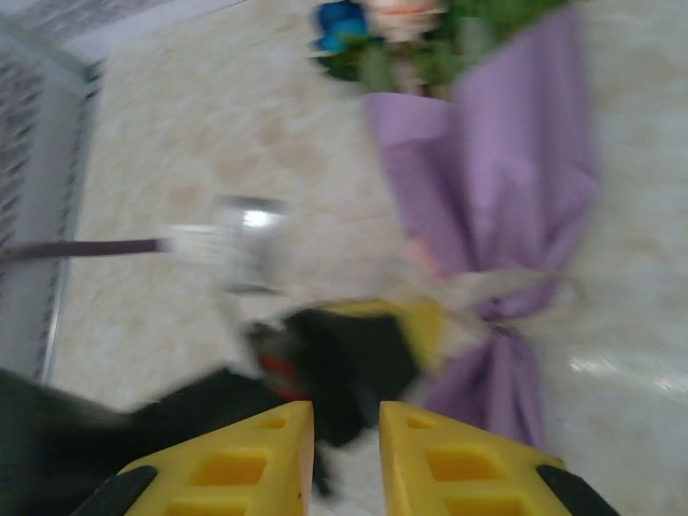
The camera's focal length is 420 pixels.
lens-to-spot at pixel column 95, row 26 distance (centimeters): 63.5
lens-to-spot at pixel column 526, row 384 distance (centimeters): 30.5
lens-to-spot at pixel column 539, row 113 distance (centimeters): 27.3
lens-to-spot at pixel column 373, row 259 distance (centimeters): 42.2
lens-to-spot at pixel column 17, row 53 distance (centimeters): 65.8
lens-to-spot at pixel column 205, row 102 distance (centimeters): 56.3
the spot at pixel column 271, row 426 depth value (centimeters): 7.9
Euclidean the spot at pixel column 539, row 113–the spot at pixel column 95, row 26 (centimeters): 67.4
